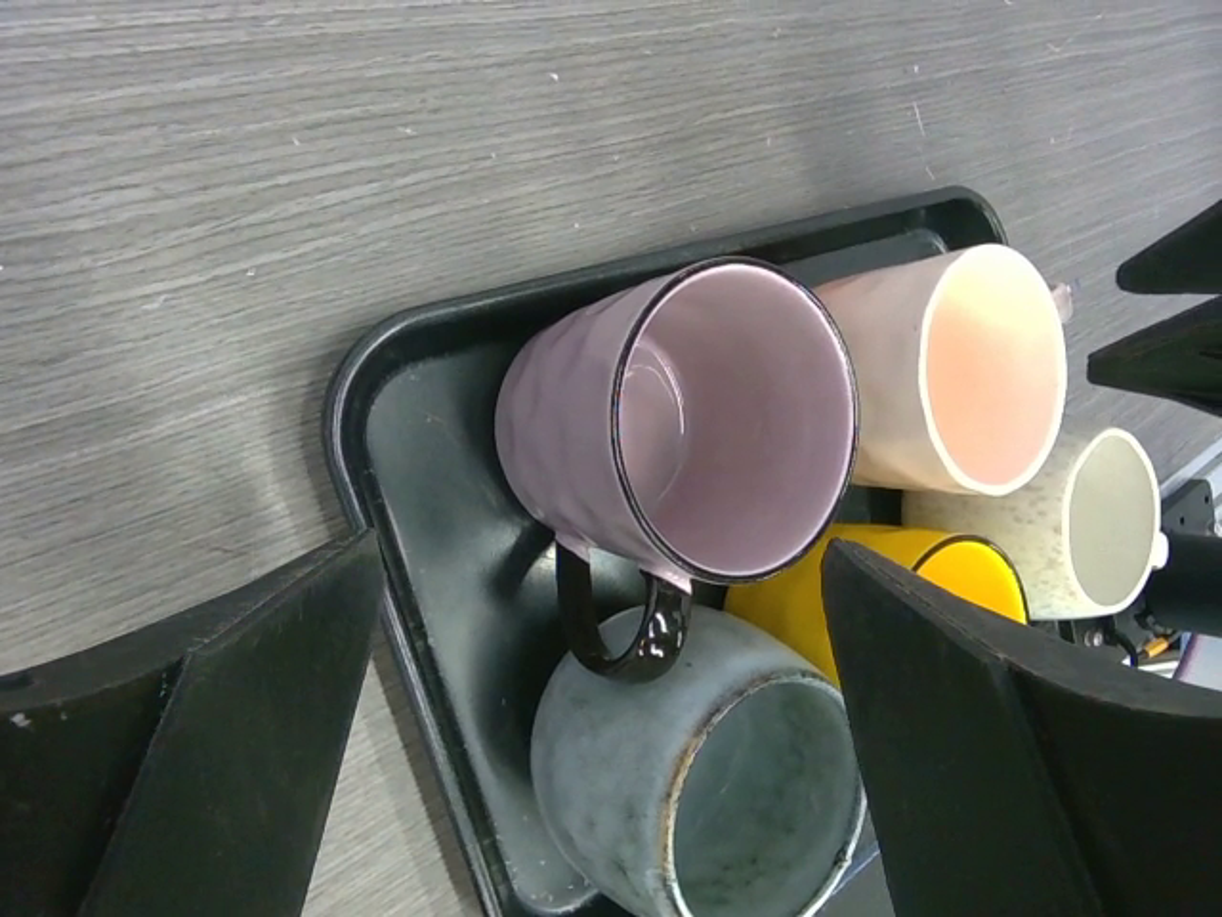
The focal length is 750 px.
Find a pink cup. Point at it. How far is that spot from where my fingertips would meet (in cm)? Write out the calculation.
Where the fingertips would meet: pixel (600, 547), depth ≈ 14.9 cm
Pink cup: pixel (676, 421), depth ≈ 28.2 cm
Forward = object depth − fingertip depth = 28.2 − 14.9 = 13.3 cm
Right of the fingertips ≈ 2.7 cm
Down from the fingertips ≈ -3.2 cm
Straight-line distance = √(forward² + right² + down²) = √(13.3² + 2.7² + (-3.2)²) = 13.9 cm
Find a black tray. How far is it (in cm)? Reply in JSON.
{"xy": [472, 629], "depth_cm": 25.3}
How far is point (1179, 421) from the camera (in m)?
0.527
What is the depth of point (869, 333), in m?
0.260
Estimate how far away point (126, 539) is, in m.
0.203
